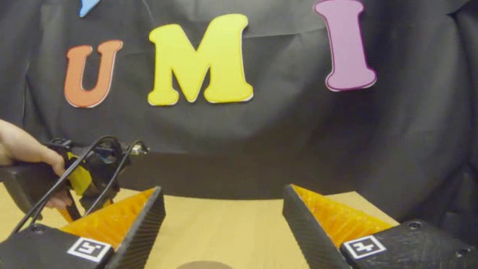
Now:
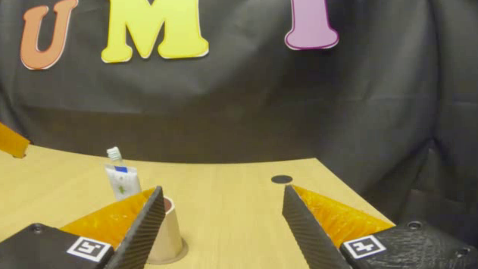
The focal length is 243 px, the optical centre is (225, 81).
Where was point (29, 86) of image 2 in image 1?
[73, 123]
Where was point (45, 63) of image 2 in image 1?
[90, 102]
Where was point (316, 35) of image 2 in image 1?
[355, 75]
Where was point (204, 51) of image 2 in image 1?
[249, 95]
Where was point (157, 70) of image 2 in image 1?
[204, 113]
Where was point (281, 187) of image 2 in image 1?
hidden
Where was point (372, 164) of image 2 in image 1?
[410, 193]
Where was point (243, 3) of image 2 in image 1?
[284, 48]
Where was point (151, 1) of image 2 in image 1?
[195, 46]
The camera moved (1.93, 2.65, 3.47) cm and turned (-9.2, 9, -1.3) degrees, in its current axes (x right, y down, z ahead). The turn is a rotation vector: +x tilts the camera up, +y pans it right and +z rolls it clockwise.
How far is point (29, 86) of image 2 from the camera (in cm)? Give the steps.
In image 1: (73, 123)
Lens distortion: too large to triangulate
Depth by eye ≈ 74.8 cm
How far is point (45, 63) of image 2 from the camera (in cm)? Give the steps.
In image 1: (90, 102)
Lens distortion: too large to triangulate
Depth by eye ≈ 74.8 cm
